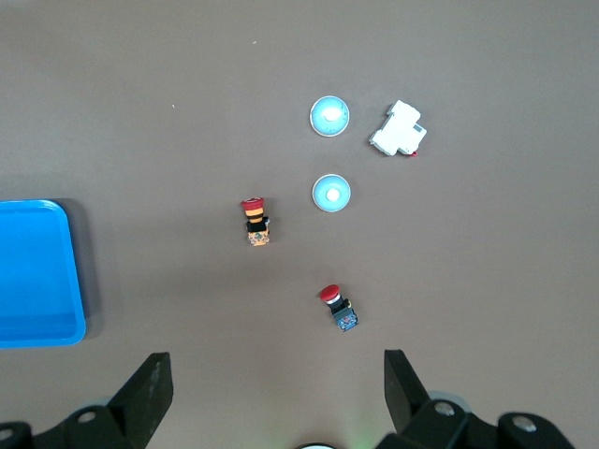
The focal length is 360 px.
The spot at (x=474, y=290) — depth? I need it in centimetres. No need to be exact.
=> 65cm from the camera.
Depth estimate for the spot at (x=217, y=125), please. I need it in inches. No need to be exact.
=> Approximately 24in.
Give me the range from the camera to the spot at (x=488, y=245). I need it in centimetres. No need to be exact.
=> Depth: 64cm.
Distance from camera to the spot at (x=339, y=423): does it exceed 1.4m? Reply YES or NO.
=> NO
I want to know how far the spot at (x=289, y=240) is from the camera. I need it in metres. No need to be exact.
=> I'd say 0.64m.
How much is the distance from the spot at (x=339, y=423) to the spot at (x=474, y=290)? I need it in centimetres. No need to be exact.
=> My estimate is 36cm.
